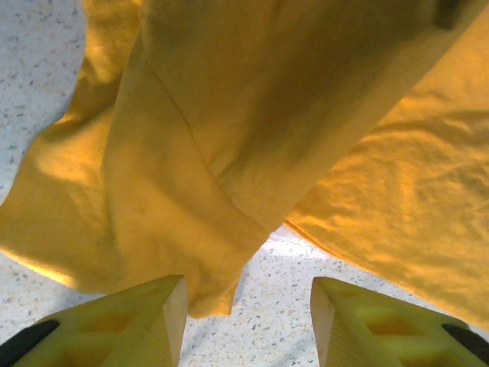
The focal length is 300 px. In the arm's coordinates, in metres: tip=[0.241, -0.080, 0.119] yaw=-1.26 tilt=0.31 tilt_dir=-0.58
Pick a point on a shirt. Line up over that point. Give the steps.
Shirt: pixel (229, 153)
Spot straight below the gripper: (210, 195)
Error right in the image ≈ 0.012 m
Error up in the image ≈ 0.027 m
Image right, in the arm's axes = (cos(yaw), sin(yaw)) = (cos(-1.26), sin(-1.26)) = (0.306, -0.952)
Image up, in the arm's axes = (-sin(yaw), cos(yaw)) = (0.952, 0.306)
Move = error right * image right + error up * image up = 0.012 * (0.306, -0.952) + 0.027 * (0.952, 0.306) = (0.029, -0.003) m
Goal = tip + move = (0.241, -0.080) + (0.029, -0.003) = (0.270, -0.083) m
Distance to move = sqrt(0.029^2 + (-0.003)^2) = 0.029 m
Lined up to begin with (within 0.02 m)? 0.029 >= 0.02, so no
